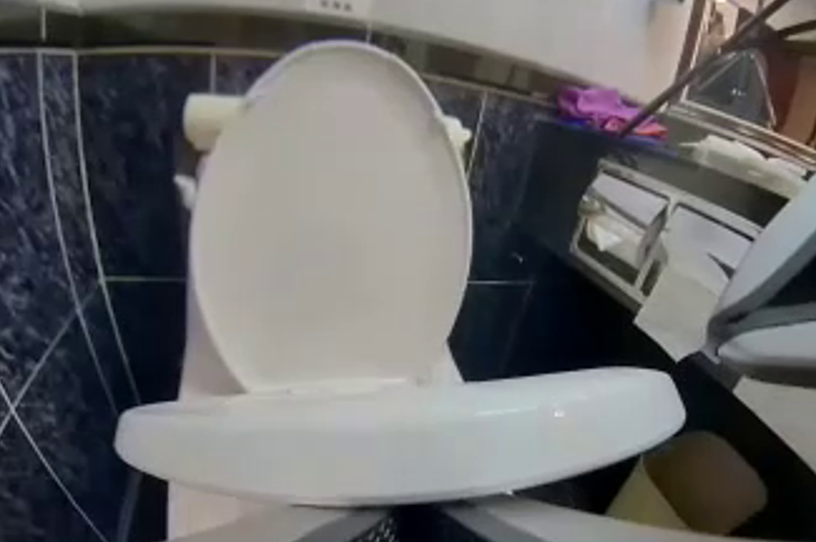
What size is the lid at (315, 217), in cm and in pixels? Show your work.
Physical size ≈ 34.2 cm
Opposite edges: (194, 217), (470, 217)
Size in the image = 470 - 194 = 276 px
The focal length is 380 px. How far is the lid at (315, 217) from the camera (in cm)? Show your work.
Depth = focal length × physical size / size in the image = 380 × 34.2 / 276 = 47.1 cm
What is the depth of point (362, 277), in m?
0.486
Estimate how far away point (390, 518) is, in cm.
9.2
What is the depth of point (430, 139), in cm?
45.4
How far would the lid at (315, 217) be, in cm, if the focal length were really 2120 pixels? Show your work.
Depth = focal length × physical size / size in the image = 2120 × 34.2 / 276 = 262.7 cm
